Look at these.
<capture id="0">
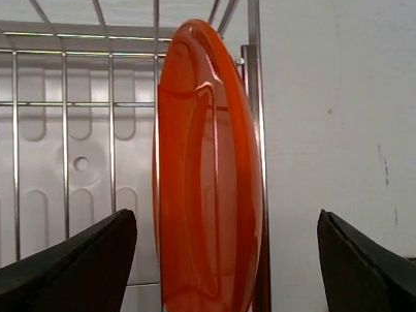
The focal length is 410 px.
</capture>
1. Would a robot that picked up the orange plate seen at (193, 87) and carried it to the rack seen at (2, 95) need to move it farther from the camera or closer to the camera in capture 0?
farther
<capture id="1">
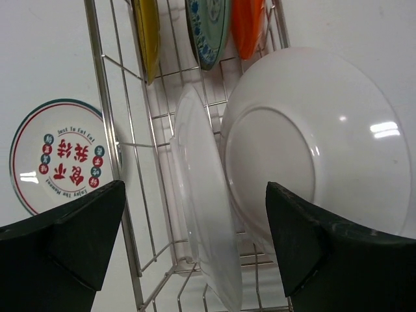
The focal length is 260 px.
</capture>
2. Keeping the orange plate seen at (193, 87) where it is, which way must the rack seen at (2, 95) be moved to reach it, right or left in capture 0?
right
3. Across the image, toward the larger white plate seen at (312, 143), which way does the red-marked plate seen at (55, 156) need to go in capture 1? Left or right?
right
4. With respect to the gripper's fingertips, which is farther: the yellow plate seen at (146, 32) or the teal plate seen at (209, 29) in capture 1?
teal plate
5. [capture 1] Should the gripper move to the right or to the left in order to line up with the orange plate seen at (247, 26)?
right
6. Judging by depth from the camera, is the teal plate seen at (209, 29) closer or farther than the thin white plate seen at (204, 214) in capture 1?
farther
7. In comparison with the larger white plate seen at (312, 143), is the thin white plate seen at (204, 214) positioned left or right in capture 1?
left
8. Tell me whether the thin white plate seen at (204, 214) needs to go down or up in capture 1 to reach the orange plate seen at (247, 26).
up
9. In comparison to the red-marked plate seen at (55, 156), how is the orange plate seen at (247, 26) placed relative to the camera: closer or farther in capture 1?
closer
